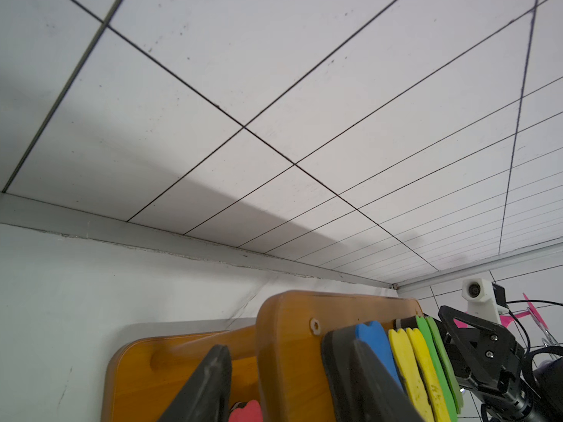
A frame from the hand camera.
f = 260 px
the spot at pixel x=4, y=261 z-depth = 6.1 inches.
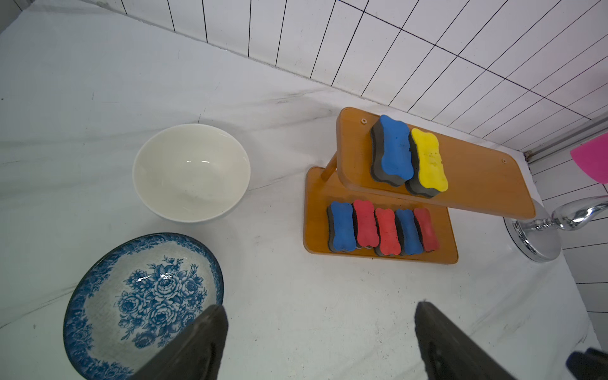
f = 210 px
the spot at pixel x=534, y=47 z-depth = 15.9 inches.
